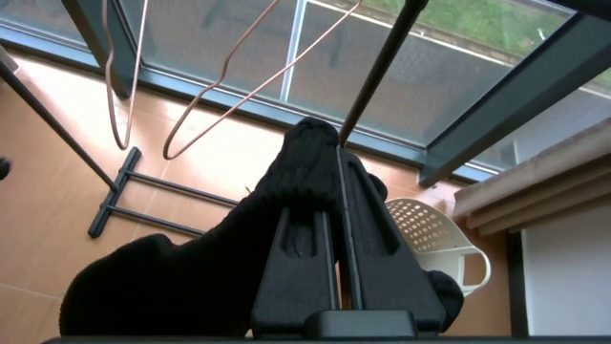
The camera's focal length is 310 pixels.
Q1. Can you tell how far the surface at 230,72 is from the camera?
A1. Around 1380 mm.

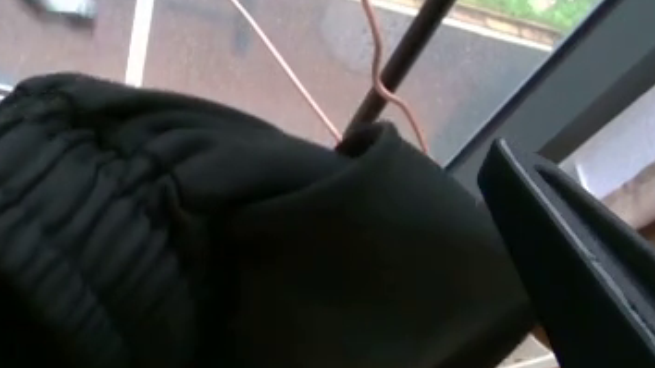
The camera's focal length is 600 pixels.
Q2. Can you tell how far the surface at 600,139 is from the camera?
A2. Around 1461 mm.

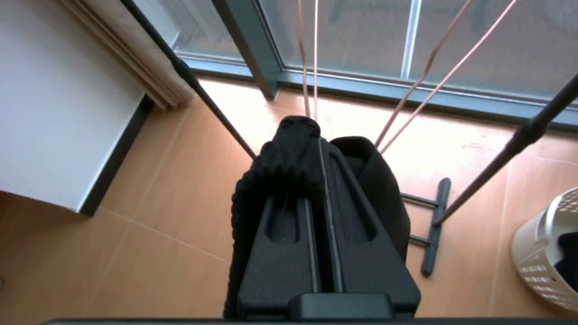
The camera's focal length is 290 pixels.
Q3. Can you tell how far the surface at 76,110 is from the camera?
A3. Around 1345 mm.

